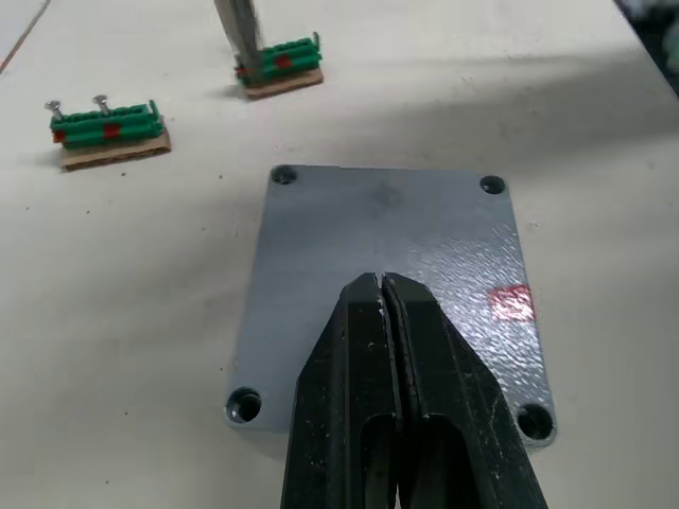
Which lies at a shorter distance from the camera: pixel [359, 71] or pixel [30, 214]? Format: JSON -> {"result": "pixel [30, 214]"}
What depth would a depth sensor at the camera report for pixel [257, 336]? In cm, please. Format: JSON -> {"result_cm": 10.0}
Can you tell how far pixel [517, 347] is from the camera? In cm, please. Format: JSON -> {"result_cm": 10.0}
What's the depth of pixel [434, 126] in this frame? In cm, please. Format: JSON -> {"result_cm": 21.8}
